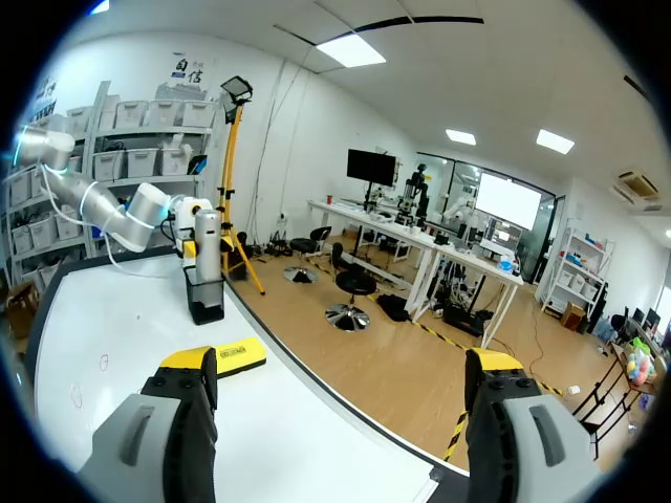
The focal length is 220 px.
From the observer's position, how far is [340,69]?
2.299 m

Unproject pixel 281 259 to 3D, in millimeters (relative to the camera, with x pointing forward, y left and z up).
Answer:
(2662, 735, -34)

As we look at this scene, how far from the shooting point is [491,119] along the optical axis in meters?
2.394

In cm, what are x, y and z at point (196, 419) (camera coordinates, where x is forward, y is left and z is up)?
(4.7, 4.9, -5.5)

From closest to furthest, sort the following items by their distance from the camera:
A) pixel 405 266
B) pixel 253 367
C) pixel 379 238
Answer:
pixel 253 367
pixel 405 266
pixel 379 238

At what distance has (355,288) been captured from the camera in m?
1.570

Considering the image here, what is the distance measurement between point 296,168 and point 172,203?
8.919 feet

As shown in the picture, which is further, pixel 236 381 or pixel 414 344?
pixel 414 344

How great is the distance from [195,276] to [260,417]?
0.956ft

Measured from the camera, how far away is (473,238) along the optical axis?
8.132ft

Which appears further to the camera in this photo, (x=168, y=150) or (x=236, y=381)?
(x=168, y=150)

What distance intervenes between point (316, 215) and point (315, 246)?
1.496 metres

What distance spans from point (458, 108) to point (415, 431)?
12.921 feet

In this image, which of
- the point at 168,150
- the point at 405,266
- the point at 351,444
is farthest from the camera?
the point at 405,266

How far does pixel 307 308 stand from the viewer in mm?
1836

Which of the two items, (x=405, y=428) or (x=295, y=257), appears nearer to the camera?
(x=405, y=428)

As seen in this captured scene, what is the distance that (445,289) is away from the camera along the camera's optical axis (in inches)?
99.16

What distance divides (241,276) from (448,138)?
16.183ft

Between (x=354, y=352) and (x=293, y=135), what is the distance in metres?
2.708

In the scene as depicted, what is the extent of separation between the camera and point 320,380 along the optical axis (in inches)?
13.07

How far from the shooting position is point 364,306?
2.037 metres

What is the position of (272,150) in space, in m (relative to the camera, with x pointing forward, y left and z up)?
(2.508, 0.885, 1.362)

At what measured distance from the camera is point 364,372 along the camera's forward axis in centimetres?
127.9
